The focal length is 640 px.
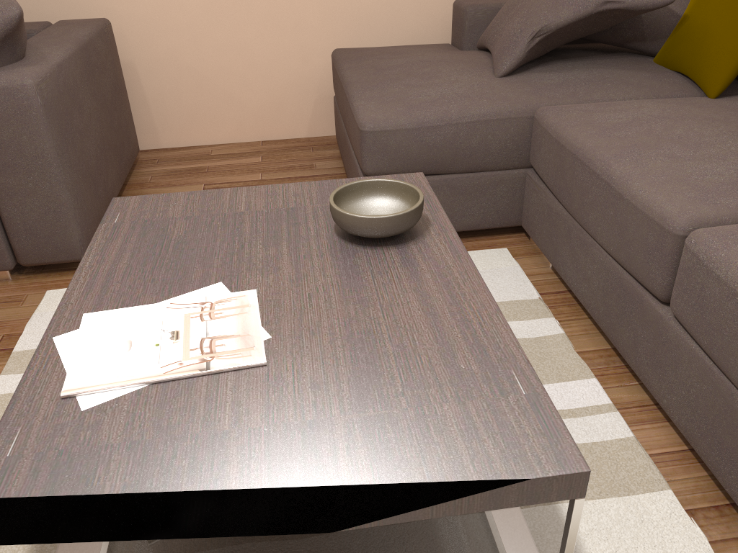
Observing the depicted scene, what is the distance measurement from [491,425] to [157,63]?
3.19 meters

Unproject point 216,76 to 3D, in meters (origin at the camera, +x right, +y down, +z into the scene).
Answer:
(-0.85, -1.12, 3.57)

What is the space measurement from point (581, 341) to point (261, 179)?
74.1 inches

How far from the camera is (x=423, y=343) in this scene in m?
1.13

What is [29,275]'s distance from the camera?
2.51 metres

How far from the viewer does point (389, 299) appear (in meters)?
1.26

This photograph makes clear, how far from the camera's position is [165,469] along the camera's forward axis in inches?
35.5

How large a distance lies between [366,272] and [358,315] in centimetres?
16

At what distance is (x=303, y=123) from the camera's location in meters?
3.77

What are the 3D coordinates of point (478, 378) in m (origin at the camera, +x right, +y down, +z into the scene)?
(0.18, 0.17, 1.05)

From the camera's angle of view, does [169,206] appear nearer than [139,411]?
No

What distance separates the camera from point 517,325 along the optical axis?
2114 millimetres

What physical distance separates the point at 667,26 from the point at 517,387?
2334 millimetres

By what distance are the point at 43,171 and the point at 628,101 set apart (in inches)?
84.0

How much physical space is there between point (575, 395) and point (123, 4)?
9.74ft

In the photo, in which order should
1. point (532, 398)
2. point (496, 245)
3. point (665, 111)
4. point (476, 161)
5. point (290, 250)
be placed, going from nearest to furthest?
1. point (532, 398)
2. point (290, 250)
3. point (665, 111)
4. point (476, 161)
5. point (496, 245)

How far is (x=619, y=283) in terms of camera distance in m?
1.84

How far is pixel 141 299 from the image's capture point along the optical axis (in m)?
1.28

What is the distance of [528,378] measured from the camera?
1043 millimetres

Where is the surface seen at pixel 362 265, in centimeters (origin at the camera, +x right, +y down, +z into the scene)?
(-1, -2, 137)

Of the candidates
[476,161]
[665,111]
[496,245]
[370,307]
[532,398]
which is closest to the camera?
[532,398]

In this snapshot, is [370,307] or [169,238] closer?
[370,307]

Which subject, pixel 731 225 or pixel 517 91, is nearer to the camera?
pixel 731 225
